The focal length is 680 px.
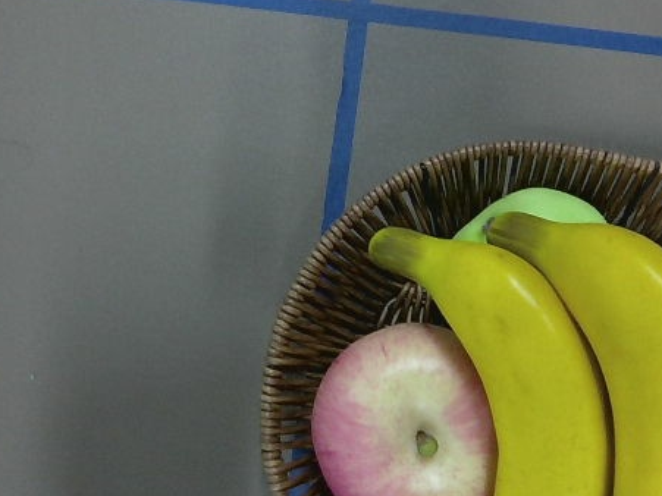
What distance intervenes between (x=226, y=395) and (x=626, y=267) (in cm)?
19.5

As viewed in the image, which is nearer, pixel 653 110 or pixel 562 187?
pixel 562 187

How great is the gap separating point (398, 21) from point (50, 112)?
180mm

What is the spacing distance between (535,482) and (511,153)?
140 mm

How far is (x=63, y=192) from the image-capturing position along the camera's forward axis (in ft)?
1.089

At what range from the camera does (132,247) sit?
1.085 feet

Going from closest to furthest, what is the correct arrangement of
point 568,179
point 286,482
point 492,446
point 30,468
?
point 492,446, point 286,482, point 568,179, point 30,468

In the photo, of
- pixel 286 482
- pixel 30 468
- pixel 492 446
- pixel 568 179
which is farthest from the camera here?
pixel 30 468

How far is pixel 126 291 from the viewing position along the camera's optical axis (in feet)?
1.081

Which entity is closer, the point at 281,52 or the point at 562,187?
the point at 562,187

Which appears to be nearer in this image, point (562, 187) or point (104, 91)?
point (562, 187)

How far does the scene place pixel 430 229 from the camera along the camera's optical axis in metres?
0.315

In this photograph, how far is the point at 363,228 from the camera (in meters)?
0.297

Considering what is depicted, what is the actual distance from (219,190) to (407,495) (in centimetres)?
16.7

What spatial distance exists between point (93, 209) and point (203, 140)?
6.3 cm

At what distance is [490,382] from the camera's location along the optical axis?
22.8cm

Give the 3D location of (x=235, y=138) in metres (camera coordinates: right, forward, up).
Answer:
(-0.047, 0.334, 0.054)

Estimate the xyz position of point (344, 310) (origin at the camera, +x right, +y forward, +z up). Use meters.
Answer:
(0.006, 0.314, -0.029)

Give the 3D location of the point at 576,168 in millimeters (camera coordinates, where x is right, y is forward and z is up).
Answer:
(109, 300, 36)

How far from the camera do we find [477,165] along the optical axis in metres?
0.300

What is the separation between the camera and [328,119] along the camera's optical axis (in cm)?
33.5

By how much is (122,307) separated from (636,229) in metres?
0.247

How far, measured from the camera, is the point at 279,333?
287 millimetres
